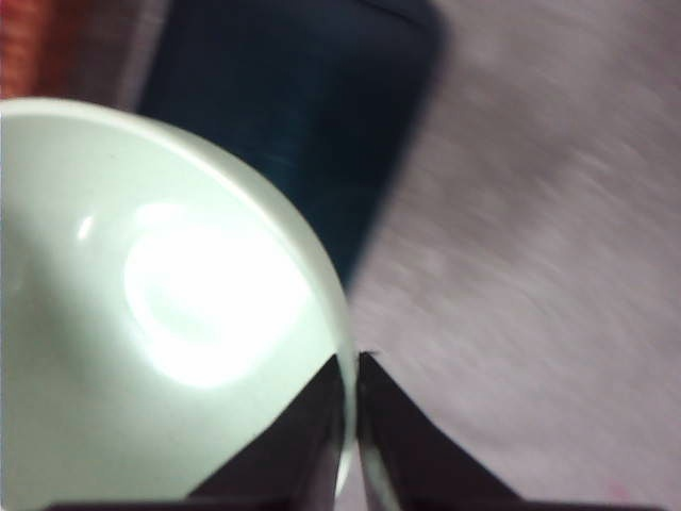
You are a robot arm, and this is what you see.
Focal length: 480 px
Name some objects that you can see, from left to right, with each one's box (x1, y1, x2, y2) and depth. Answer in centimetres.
1. orange-brown object: [0, 0, 90, 98]; 25.9 cm
2. dark blue smartphone: [139, 0, 443, 284]; 27.0 cm

